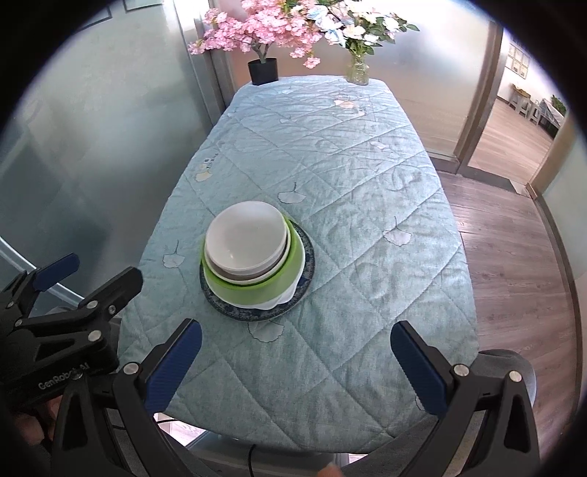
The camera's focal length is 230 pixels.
3D dist the point at (206, 170) to the point at (335, 257): 0.34 m
the point at (206, 170)/the point at (399, 347) farther from lens: The point at (206, 170)
the point at (175, 236) camera depth: 0.36 m
the point at (335, 257) depth value: 0.31 m
estimated depth of the point at (385, 165): 0.40 m
farthest of the point at (264, 378) and the point at (297, 291): The point at (297, 291)
straight-line distance the point at (297, 291) to the point at (399, 347): 0.19 m
